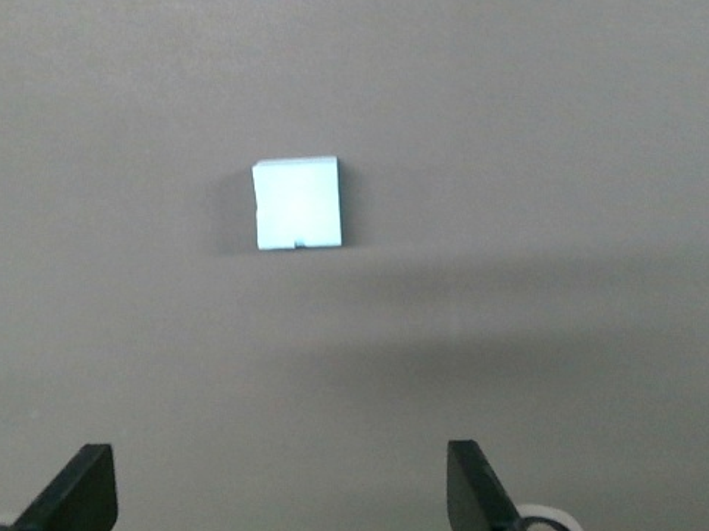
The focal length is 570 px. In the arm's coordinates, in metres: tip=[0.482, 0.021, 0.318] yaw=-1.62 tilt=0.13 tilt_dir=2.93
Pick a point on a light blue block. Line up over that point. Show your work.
Light blue block: at (296, 190)
Where the gripper would land: (314, 256)
Offset right in the image ~ -0.010 m
Offset up in the image ~ 0.061 m
Image right, in the arm's axes = (cos(yaw), sin(yaw)) = (cos(-1.62), sin(-1.62)) = (-0.049, -0.999)
Image up, in the arm's axes = (-sin(yaw), cos(yaw)) = (0.999, -0.049)
Move = offset right * image right + offset up * image up = -0.010 * (-0.049, -0.999) + 0.061 * (0.999, -0.049) = (0.061, 0.007) m
New position = tip + move = (0.482, 0.021) + (0.061, 0.007) = (0.543, 0.028) m
Distance to move = sqrt(0.061**2 + 0.007**2) = 0.061 m
Lined up to begin with (within 0.02 m)? 0.061 >= 0.02, so no
